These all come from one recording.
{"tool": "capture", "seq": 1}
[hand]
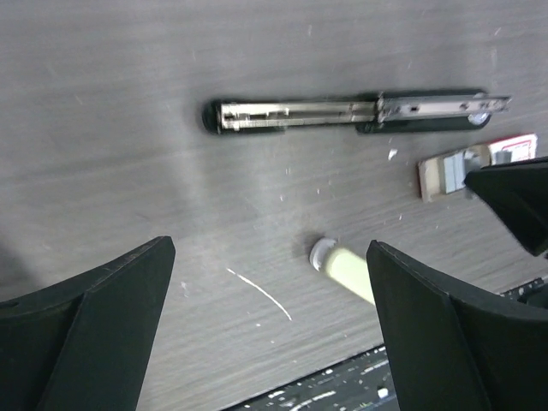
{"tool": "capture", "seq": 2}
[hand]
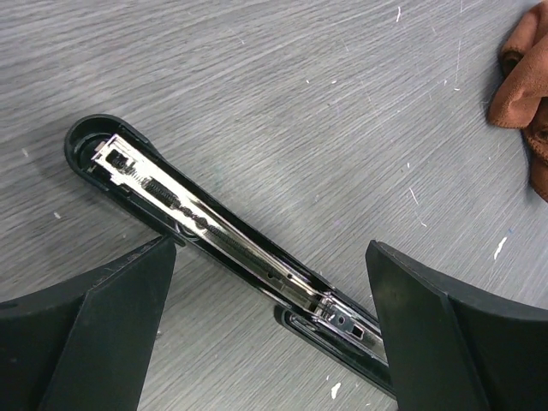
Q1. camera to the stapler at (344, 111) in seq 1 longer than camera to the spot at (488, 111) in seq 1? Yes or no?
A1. No.

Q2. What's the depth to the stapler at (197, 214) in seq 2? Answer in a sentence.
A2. It's roughly 5.7 inches from the lens.

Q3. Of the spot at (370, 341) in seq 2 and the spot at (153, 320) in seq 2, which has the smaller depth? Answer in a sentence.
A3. The nearer one is the spot at (153, 320) in seq 2.

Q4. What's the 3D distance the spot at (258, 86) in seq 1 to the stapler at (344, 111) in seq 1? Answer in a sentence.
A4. The distance is about 2.8 inches.

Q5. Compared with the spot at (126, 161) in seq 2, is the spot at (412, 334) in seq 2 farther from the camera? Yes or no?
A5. No.

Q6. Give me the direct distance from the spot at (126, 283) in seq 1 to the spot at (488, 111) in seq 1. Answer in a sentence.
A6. They're about 13.6 inches apart.

